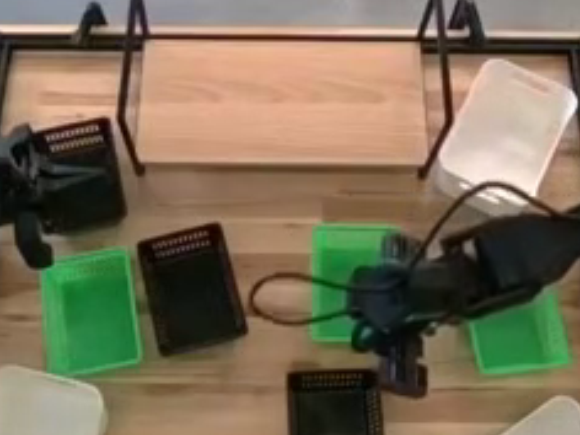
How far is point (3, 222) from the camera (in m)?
0.88
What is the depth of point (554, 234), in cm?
70.6
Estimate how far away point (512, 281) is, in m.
0.71
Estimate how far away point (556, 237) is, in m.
0.71
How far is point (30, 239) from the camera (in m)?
0.82
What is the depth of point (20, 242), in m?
0.82
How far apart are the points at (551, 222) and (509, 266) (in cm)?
5.5
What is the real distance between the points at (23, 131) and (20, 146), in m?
0.03
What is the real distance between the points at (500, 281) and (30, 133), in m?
0.56
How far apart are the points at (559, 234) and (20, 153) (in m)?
0.60
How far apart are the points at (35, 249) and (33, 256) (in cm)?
1.2
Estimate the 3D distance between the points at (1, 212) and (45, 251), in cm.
8.0
